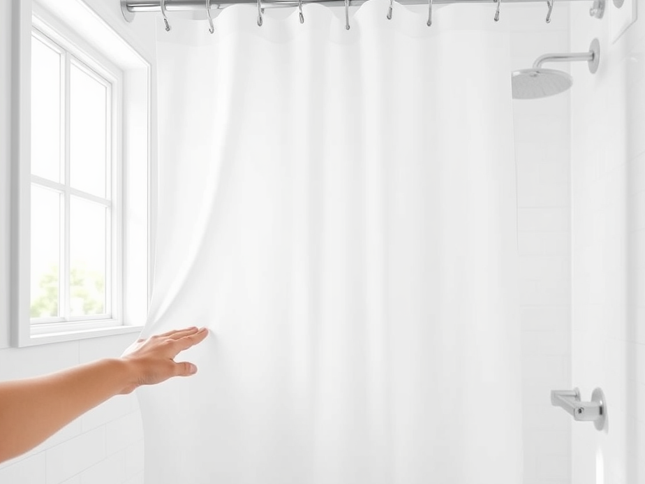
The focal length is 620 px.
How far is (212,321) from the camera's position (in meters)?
1.36

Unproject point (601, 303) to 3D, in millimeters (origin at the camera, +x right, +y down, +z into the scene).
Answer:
(799, 176, 1779)

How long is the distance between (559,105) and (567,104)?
0.11 feet

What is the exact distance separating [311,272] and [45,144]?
868 mm

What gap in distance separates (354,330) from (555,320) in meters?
1.36

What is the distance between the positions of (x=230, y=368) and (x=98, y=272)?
81cm

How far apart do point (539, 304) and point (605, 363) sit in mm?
732

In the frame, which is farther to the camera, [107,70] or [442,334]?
[107,70]

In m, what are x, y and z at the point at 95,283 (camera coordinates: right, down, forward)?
(-0.73, 0.13, 1.98)

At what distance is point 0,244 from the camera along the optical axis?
1.20 m

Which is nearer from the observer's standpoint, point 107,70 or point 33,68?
point 33,68

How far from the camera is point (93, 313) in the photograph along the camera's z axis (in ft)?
6.41

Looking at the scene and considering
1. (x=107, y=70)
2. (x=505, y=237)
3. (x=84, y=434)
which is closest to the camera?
(x=505, y=237)

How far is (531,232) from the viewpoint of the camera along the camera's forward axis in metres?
2.45

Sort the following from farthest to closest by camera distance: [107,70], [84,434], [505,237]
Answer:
[107,70] > [84,434] > [505,237]

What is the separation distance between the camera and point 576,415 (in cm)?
165

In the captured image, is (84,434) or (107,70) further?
(107,70)

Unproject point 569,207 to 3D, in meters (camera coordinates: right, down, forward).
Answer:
(0.97, -0.14, 2.43)

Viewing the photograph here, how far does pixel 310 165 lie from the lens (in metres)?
1.36

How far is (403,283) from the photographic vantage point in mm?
1334

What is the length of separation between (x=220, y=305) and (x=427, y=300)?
45cm

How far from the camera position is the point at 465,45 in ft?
4.45

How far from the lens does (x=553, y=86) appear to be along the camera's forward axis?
174 cm
